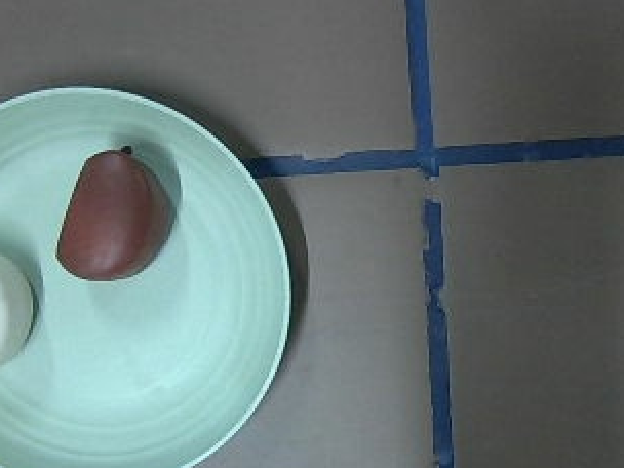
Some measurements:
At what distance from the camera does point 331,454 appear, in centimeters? 49.3 cm, roughly.
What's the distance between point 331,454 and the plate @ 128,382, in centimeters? My estimate is 11.2 cm.
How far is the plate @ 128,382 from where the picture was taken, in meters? Depth: 0.497 m.
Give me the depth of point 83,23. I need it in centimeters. I'd say 49.5 cm.
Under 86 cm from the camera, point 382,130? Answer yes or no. yes
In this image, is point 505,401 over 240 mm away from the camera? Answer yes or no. yes
